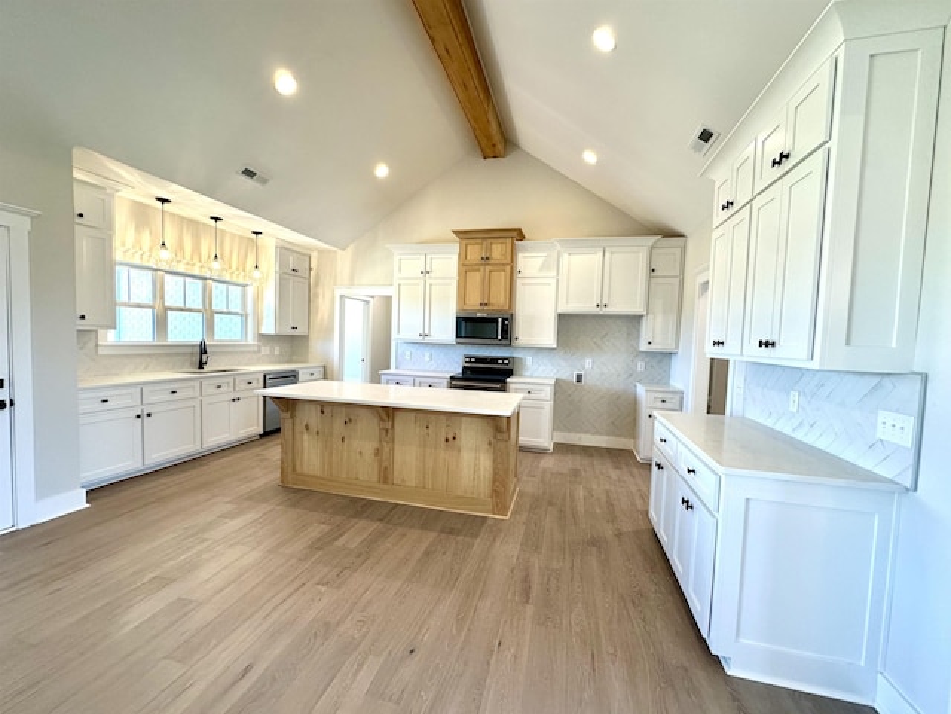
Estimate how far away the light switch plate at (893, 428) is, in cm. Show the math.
Edge pixels: (876, 425), (915, 433)
Real span ~ 15.5 cm
Span in pixels = sqrt((915 - 876)**2 + (433 - 425)**2) = 40 px
Focal length ~ 380 px
Distance from the camera = focal length * real span / span in pixels = 380 * 15.5 / 40 = 147.2 cm
